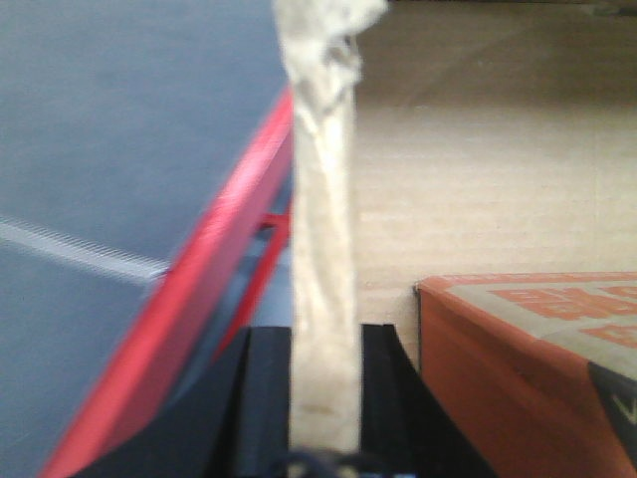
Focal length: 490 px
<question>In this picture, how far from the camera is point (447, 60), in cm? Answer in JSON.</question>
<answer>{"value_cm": 26.2}</answer>
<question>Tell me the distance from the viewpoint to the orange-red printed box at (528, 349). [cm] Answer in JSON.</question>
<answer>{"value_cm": 13.8}</answer>
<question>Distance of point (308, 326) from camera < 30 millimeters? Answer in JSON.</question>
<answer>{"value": false}</answer>
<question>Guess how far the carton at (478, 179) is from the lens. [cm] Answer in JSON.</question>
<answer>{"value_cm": 25.8}</answer>
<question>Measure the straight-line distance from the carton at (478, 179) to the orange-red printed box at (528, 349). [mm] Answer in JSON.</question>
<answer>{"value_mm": 136}</answer>
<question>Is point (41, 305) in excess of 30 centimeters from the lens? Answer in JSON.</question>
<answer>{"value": true}</answer>
